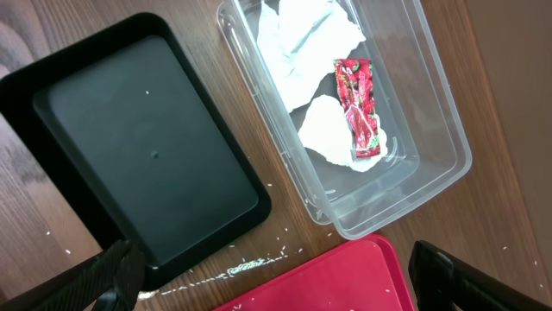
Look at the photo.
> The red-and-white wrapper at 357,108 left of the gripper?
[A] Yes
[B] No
B
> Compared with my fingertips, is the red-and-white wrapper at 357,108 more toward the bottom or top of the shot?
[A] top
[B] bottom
A
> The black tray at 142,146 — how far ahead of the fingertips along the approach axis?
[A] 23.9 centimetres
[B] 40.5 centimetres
A
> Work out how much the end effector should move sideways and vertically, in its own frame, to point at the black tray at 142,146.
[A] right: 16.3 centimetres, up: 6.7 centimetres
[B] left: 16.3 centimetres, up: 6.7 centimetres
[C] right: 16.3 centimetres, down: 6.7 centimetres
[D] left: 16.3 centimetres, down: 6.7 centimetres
D
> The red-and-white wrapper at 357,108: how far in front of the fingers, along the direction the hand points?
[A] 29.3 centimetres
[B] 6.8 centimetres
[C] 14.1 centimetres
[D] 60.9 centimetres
A
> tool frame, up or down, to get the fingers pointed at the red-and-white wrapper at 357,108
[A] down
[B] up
A
